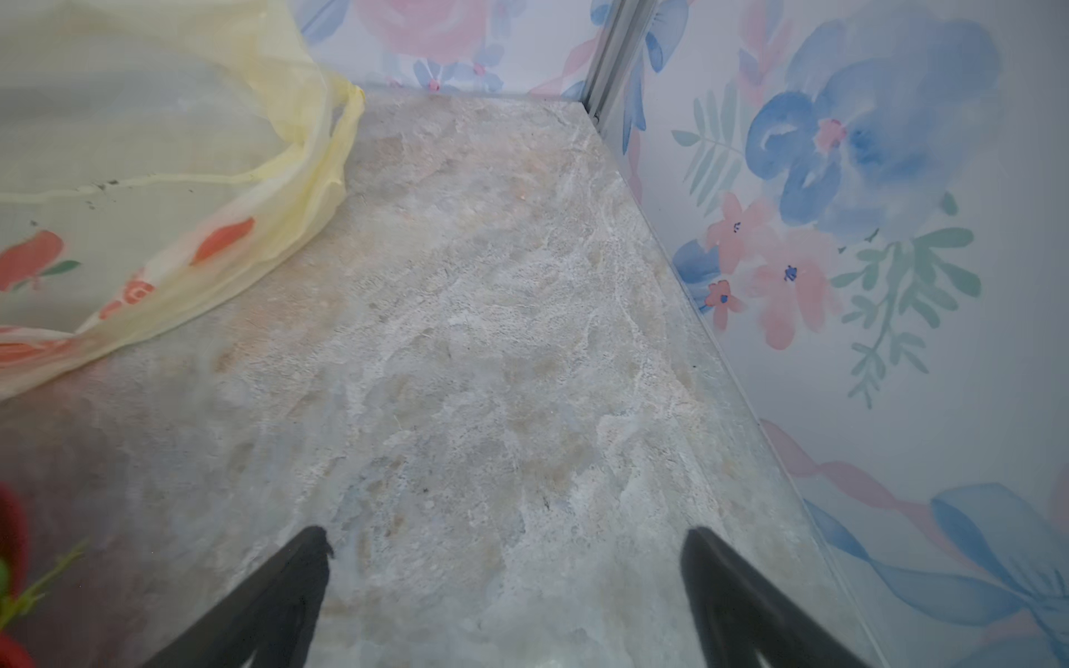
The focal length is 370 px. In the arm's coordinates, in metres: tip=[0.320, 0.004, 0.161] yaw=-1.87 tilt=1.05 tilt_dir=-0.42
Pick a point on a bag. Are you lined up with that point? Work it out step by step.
Bag: at (145, 173)
Going straight down, the gripper lands at: (461, 572)
Offset right in the image ≈ -0.279 m
Offset up in the image ≈ 0.256 m
Image right, in the arm's axes = (cos(yaw), sin(yaw)) = (cos(-1.87), sin(-1.87)) = (-0.295, -0.956)
Image up, in the arm's axes = (-sin(yaw), cos(yaw)) = (0.956, -0.295)
Move = offset right * image right + offset up * image up = -0.279 * (-0.295, -0.956) + 0.256 * (0.956, -0.295) = (0.327, 0.191) m
Target = tip + move = (0.320, 0.004) + (0.327, 0.191) = (0.647, 0.195) m
Length of the move = sqrt(0.327^2 + 0.191^2) = 0.379 m
Lined up (within 0.02 m)? 0.379 >= 0.02, so no
